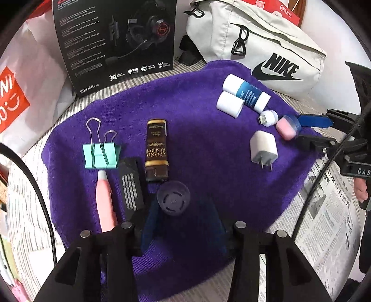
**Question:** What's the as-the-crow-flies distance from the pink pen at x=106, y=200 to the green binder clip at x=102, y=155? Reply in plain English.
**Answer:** roughly 1.9 in

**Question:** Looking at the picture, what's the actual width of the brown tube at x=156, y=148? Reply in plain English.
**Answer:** It's about 0.8 in across.

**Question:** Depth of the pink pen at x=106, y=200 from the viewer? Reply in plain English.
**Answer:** Roughly 4.4 in from the viewpoint.

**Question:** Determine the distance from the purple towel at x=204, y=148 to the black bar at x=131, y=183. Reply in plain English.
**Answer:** I get 3.4 in.

